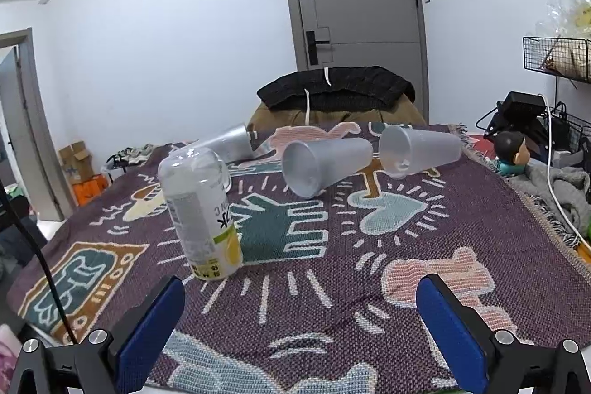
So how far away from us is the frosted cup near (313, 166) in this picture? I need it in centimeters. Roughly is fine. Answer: 39 cm
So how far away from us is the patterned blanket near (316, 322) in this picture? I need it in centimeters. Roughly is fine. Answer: 22 cm
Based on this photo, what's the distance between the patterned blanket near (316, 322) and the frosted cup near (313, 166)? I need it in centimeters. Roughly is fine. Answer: 22 cm
